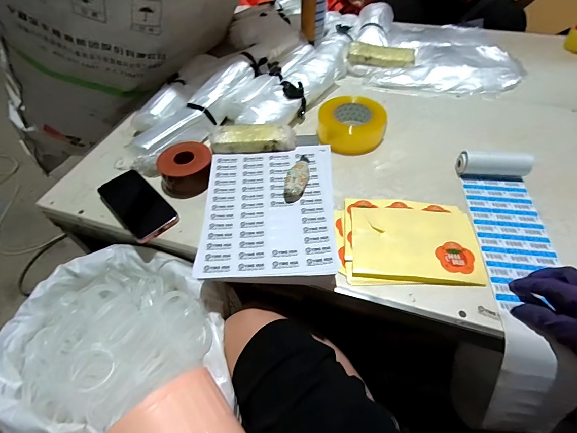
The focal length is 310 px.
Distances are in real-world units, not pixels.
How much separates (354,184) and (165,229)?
0.34 m

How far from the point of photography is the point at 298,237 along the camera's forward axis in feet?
1.54

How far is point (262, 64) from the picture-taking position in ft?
2.54

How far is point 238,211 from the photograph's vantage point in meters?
0.51

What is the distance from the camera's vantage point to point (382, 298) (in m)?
0.45

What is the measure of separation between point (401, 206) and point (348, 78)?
434 millimetres

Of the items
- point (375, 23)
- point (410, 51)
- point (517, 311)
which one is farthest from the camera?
point (375, 23)

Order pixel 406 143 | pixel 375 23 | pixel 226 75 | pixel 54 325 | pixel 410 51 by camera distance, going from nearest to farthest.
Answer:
pixel 54 325, pixel 406 143, pixel 226 75, pixel 410 51, pixel 375 23

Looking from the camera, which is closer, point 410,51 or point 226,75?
point 226,75

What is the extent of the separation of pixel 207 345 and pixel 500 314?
1.333ft

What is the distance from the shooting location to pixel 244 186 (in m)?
0.54

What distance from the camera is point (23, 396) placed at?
458 mm

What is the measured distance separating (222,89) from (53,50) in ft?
1.38

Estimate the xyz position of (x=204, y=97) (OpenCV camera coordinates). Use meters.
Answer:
(-0.181, -0.257, 0.677)

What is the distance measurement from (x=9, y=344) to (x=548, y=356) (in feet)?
2.48

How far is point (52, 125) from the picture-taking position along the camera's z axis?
0.92m

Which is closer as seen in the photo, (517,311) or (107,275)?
(517,311)

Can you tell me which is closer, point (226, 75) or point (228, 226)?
point (228, 226)

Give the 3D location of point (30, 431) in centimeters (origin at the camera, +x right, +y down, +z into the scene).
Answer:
(-33.3, 27.8, 40.6)

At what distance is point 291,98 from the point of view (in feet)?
2.25

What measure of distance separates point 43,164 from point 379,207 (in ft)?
3.63

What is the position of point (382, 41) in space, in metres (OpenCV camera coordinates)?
(0.254, -0.475, 0.852)

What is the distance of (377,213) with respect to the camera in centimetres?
52.4
